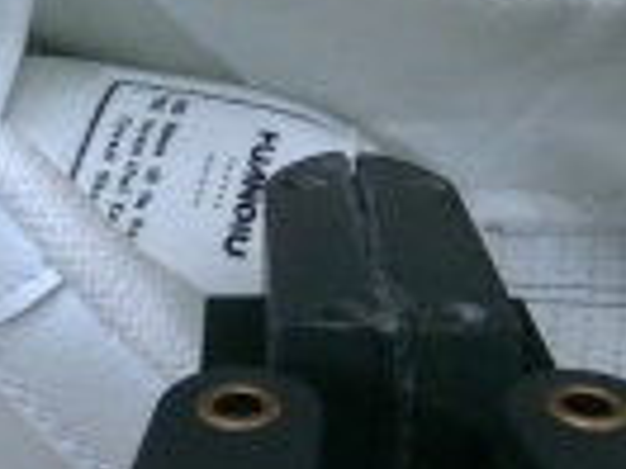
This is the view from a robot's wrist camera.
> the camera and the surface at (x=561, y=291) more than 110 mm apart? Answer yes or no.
Yes
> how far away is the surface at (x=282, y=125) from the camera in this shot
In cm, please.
14.3 cm
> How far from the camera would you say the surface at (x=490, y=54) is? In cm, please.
11.9 cm
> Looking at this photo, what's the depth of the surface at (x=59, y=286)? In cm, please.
10.4 cm
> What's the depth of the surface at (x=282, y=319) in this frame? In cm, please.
7.7 cm
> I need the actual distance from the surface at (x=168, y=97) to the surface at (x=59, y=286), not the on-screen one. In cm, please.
5.2 cm
